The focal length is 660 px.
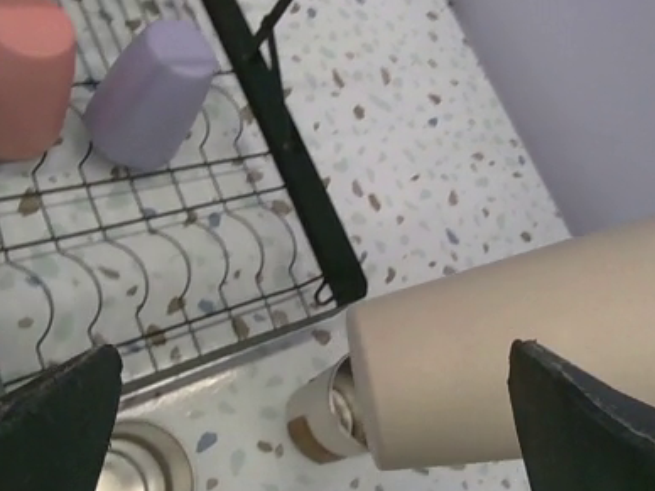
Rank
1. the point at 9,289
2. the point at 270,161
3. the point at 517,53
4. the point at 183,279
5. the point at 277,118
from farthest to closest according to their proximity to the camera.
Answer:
the point at 517,53 → the point at 270,161 → the point at 277,118 → the point at 183,279 → the point at 9,289

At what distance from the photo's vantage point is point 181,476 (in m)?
0.409

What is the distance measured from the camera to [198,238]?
0.561m

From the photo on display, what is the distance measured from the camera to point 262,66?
0.593m

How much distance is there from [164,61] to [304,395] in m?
0.266

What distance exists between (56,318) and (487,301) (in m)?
0.358

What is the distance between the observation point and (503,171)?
0.824 metres

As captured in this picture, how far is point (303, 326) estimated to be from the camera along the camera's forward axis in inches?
21.67

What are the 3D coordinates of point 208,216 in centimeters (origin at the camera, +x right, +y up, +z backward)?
(-10.3, 2.5, -57.6)

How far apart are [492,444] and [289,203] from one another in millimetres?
431

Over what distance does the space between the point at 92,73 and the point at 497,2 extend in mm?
599

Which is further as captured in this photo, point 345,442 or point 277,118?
point 277,118

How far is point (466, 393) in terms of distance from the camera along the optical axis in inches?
8.32

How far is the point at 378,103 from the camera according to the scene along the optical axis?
2.474 ft

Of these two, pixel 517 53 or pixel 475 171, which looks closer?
pixel 475 171

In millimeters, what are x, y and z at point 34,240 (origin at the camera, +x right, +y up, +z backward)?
(-215, 4, -490)

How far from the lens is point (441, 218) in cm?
72.8

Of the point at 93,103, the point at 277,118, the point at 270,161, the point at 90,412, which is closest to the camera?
the point at 90,412

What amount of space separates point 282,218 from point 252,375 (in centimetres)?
14.4

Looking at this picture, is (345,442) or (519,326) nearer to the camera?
(519,326)

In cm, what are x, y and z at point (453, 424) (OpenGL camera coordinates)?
(4.1, -5.8, -21.4)

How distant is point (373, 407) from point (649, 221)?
12.2cm

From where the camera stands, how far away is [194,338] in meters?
0.523
